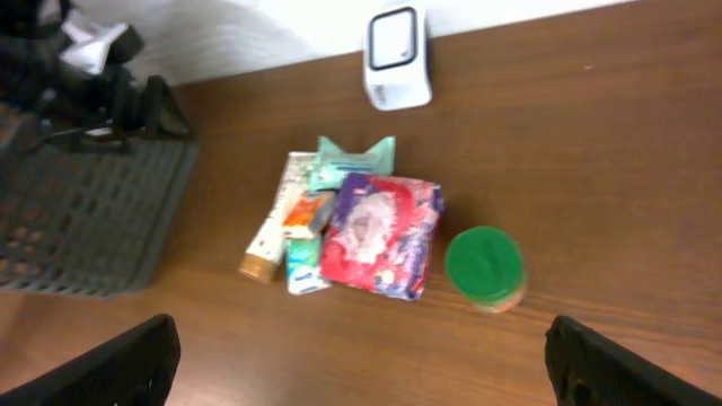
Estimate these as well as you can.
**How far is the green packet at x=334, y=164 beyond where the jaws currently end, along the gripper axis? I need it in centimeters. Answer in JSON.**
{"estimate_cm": 41.3}

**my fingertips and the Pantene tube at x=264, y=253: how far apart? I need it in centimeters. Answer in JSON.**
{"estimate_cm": 42.4}

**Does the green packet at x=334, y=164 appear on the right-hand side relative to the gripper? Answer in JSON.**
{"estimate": false}

